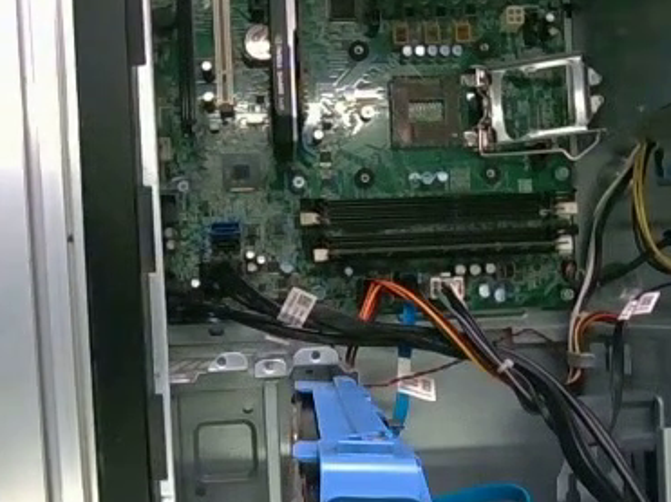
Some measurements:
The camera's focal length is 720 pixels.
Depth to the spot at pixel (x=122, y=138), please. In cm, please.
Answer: 26cm
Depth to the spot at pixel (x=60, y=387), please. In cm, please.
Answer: 42cm
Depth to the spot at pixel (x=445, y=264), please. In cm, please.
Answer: 42cm
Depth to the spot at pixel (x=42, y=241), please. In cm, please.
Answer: 43cm
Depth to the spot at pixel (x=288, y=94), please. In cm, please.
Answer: 36cm
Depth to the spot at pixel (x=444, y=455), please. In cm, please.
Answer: 43cm
